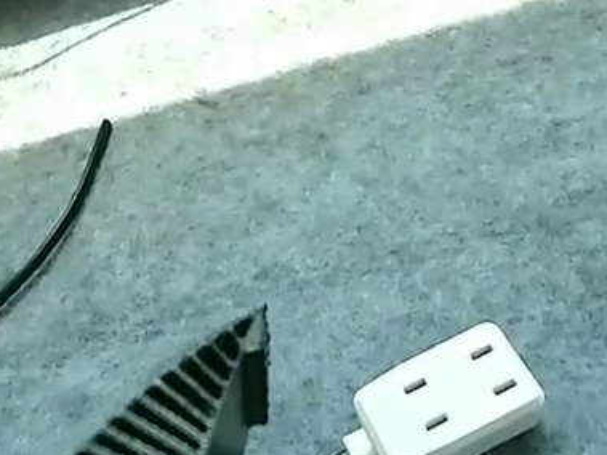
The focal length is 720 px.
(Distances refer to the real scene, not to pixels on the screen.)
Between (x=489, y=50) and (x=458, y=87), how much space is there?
0.071 feet

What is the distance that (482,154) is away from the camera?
262mm

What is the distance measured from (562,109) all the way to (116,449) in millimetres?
221

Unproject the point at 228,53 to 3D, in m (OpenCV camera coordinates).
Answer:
(-0.033, -0.075, 0.313)

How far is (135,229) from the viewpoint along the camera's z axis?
0.901 ft

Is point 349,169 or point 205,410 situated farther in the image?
point 349,169

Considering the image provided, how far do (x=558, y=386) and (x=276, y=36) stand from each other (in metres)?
0.184

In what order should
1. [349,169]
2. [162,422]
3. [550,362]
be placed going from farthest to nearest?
[349,169] > [550,362] > [162,422]

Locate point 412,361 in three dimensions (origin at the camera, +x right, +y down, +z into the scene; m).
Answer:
(0.031, 0.039, 0.210)

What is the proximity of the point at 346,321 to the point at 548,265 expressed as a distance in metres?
0.068

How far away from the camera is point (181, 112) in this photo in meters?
0.301

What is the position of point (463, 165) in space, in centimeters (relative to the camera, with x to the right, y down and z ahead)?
(5.8, -2.2, 26.1)

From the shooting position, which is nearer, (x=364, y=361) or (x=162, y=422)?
(x=162, y=422)

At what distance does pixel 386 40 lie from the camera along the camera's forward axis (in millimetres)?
299

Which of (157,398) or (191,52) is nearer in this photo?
(157,398)

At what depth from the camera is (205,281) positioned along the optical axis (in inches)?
10.13

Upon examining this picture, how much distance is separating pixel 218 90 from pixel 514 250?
0.139m

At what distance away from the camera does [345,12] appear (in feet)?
1.025

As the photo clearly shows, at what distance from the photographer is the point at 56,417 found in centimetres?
24.2

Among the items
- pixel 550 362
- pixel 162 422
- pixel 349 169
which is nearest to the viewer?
pixel 162 422

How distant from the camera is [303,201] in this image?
267 mm

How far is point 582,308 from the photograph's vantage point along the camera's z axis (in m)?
0.226

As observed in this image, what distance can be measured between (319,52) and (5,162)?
140mm
